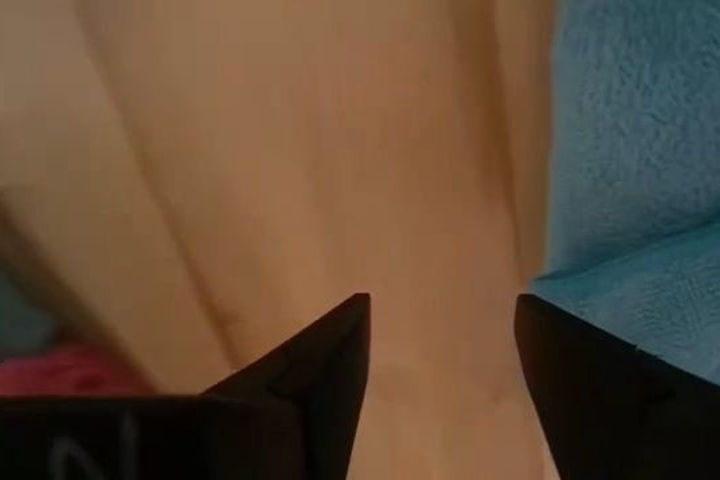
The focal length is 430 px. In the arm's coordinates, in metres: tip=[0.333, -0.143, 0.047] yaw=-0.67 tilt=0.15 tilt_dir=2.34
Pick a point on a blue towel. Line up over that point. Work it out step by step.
Blue towel: pixel (692, 222)
Where the gripper would land: (461, 250)
Offset right in the image: about 0.075 m
Offset up in the image: about 0.015 m
Image right, in the arm's axes = (cos(yaw), sin(yaw)) = (cos(-0.67), sin(-0.67)) = (0.784, -0.621)
Image up, in the arm's axes = (-sin(yaw), cos(yaw)) = (0.621, 0.784)
Move = offset right * image right + offset up * image up = 0.075 * (0.784, -0.621) + 0.015 * (0.621, 0.784) = (0.068, -0.035) m
Target = tip + move = (0.333, -0.143) + (0.068, -0.035) = (0.401, -0.178) m
Length of the move = sqrt(0.068^2 + (-0.035)^2) = 0.076 m
Lined up before the move (within 0.02 m)? 0.076 >= 0.02, so no
